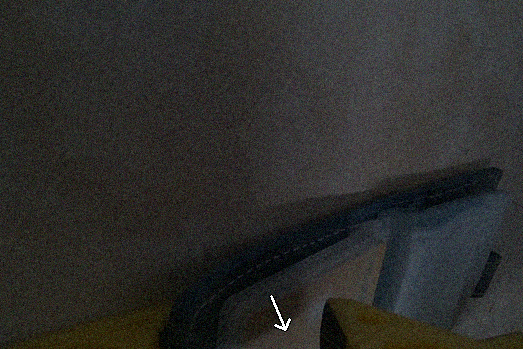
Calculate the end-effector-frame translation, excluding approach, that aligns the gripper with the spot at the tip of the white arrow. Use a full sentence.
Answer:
Relative to where the gripper currently aims, the spot at the tip of the white arrow lies 0.8 centimetres right and 0.6 centimetres down.
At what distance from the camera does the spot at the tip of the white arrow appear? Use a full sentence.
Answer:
The spot at the tip of the white arrow sits 9.7 centimetres from the camera.
